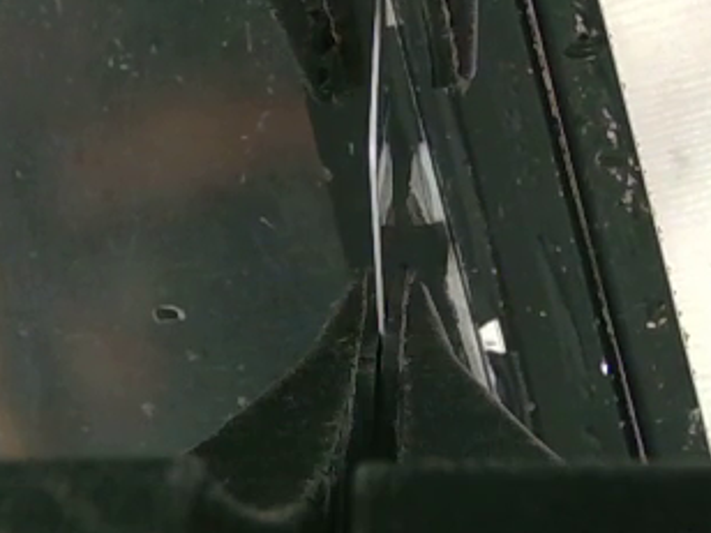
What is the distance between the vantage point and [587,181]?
0.391 metres

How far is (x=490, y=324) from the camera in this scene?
0.431m

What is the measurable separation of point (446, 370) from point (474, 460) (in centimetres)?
2.5

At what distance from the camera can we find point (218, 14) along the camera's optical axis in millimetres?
484

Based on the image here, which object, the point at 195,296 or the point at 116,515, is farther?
the point at 195,296

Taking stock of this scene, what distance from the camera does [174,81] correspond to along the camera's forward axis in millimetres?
510

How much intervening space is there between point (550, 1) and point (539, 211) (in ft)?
0.307

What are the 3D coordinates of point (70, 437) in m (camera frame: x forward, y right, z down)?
(0.620, -0.185, 0.110)

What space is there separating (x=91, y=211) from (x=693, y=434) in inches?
14.64

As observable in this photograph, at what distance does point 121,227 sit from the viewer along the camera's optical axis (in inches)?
21.91

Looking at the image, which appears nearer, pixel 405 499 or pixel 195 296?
pixel 405 499

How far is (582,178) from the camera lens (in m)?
0.392

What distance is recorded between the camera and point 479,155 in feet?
1.366

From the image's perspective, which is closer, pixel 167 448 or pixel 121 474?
pixel 121 474

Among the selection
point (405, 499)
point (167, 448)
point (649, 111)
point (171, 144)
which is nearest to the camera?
point (405, 499)

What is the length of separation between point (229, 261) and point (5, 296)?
205 mm

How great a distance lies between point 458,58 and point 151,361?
476 mm

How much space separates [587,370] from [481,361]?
0.174 feet

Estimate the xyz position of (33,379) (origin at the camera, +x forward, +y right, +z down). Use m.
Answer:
(0.631, -0.213, 0.074)

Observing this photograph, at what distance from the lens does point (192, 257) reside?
1.732ft

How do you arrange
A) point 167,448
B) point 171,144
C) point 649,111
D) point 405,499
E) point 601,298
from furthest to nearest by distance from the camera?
point 167,448 → point 171,144 → point 601,298 → point 649,111 → point 405,499

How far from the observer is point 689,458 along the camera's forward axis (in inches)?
15.38

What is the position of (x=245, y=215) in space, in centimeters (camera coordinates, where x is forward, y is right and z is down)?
(50.0, -5.9, -2.8)
